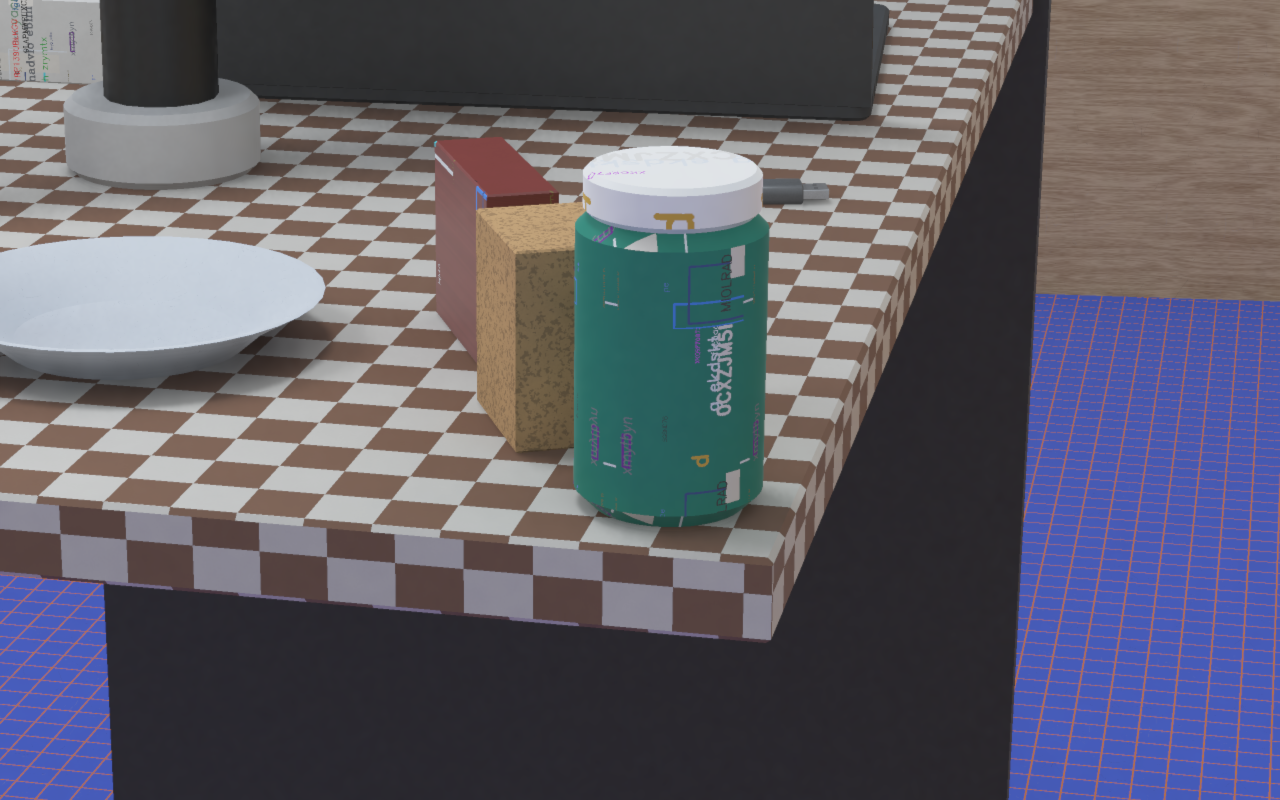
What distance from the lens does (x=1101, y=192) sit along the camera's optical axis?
14.682 feet

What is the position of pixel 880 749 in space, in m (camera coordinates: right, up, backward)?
(0.164, -0.238, -2.166)

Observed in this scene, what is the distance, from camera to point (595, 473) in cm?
105.7

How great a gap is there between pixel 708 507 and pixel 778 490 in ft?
0.155

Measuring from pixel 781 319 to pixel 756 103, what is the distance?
0.338 m

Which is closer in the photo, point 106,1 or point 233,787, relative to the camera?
point 106,1

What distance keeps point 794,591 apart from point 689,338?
1.125m

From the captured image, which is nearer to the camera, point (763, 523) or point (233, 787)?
point (763, 523)

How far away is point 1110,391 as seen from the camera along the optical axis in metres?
4.119

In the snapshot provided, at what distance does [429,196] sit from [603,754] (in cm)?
83.4

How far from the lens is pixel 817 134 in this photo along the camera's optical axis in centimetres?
156.8

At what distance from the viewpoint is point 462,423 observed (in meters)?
1.154

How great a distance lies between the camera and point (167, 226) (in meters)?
1.398

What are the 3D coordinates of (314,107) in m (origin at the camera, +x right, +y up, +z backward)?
(-0.165, 0.148, -1.610)

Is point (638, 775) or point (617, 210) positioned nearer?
point (617, 210)

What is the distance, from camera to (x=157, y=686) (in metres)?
2.263

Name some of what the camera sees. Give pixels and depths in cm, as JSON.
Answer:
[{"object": "jar", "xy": [670, 335], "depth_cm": 102.9}]

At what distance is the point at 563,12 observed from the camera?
157.9 cm
